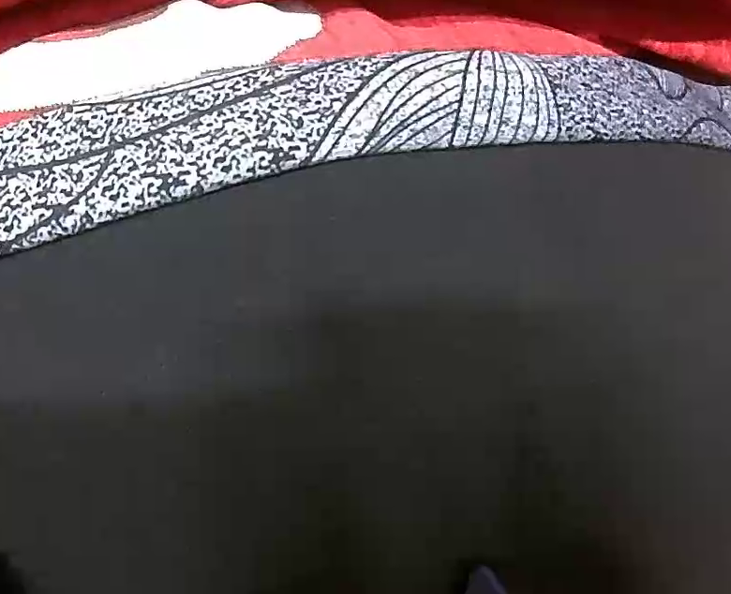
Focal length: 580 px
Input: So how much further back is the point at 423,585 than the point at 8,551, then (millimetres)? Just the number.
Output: 21
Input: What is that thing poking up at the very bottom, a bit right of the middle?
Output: It's a small bluish-grey pointed tip, possibly part of the gripper.
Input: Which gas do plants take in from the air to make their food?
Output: Carbon dioxide.
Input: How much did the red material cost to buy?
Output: Can't tell from the photo.
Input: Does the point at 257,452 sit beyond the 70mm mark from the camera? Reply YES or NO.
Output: YES.
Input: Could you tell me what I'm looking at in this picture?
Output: A broad, plain dark surface fills most of the view, with a black-and-white patterned strip, some red material and a bright white patch along the top.
